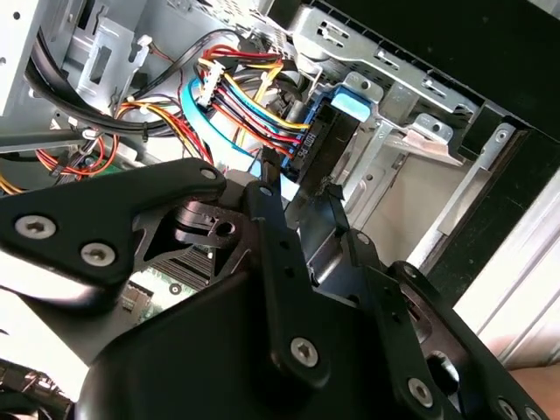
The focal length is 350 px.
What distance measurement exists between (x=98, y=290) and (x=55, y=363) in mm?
15

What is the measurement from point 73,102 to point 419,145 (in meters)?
0.215

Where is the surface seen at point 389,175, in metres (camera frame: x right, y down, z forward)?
(0.101, -0.030, 0.313)

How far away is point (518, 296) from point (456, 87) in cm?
29.7

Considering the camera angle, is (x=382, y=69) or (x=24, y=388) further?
(x=24, y=388)

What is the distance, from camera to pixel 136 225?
83 millimetres

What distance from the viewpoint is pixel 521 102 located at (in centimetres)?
13.4

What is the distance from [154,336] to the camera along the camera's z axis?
0.200ft

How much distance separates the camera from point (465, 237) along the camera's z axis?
14.8 cm

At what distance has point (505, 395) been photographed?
3.18 inches

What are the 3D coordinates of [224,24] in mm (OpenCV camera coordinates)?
(-45, -153, 286)

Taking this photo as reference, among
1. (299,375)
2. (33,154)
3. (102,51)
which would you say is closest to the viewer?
(299,375)

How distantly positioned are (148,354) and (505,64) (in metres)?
0.153

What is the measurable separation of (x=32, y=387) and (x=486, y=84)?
17.41 inches

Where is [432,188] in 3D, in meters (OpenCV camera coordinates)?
(0.093, -0.012, 0.209)

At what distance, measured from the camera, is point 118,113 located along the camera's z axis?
0.269 metres

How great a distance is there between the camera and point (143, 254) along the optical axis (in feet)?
0.304

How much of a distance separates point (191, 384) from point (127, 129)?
23.5 cm

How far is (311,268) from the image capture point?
0.131 m

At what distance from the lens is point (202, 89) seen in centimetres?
15.2

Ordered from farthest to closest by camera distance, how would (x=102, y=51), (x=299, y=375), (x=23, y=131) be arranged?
(x=102, y=51), (x=23, y=131), (x=299, y=375)

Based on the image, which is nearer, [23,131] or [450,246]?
[450,246]
